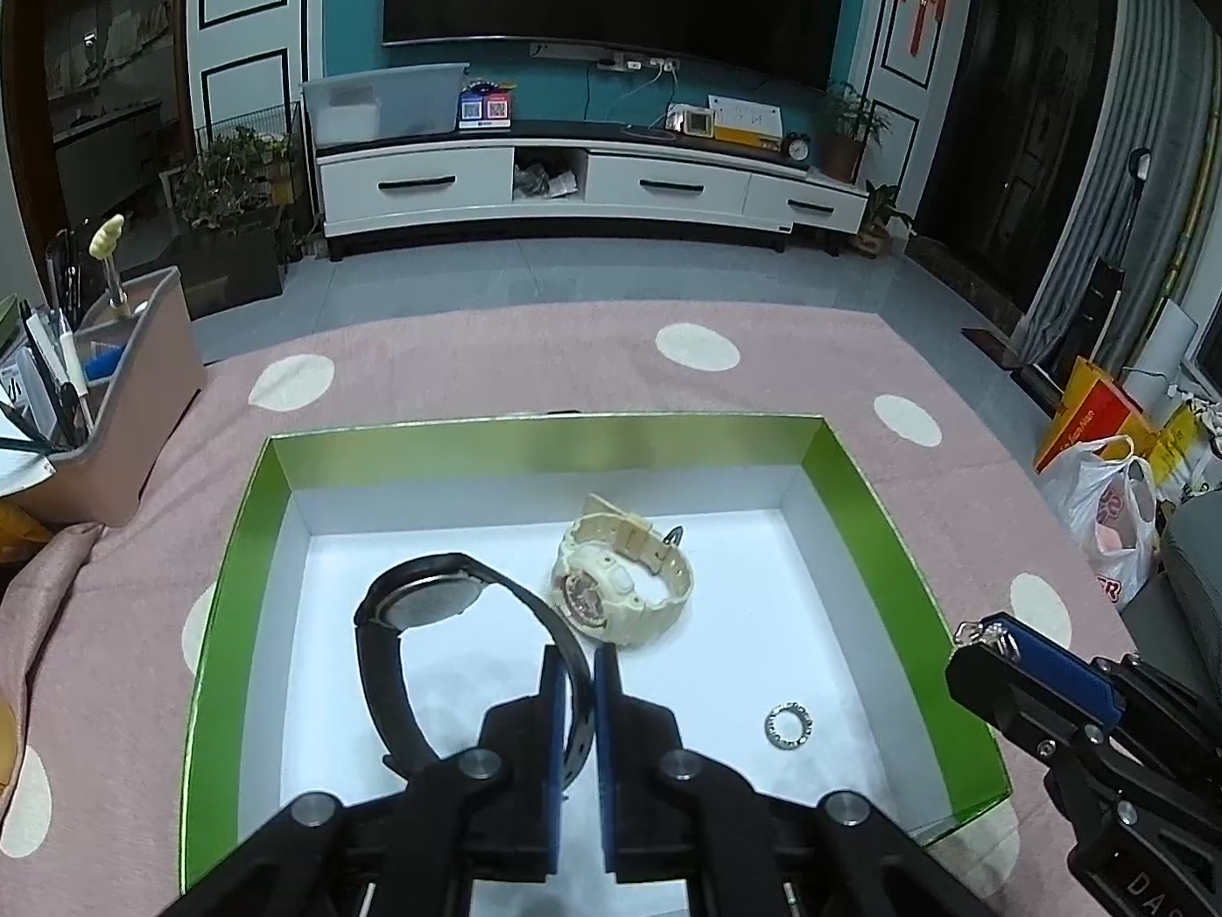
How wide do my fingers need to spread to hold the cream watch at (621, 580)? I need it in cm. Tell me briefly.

Maybe 6.0 centimetres.

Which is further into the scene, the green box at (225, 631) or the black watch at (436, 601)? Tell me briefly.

The green box is the farther one.

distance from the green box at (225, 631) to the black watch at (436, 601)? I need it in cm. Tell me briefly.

Straight line: 9.8 centimetres.

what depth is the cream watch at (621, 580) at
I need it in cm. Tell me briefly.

The cream watch at (621, 580) sits about 21.8 centimetres away.

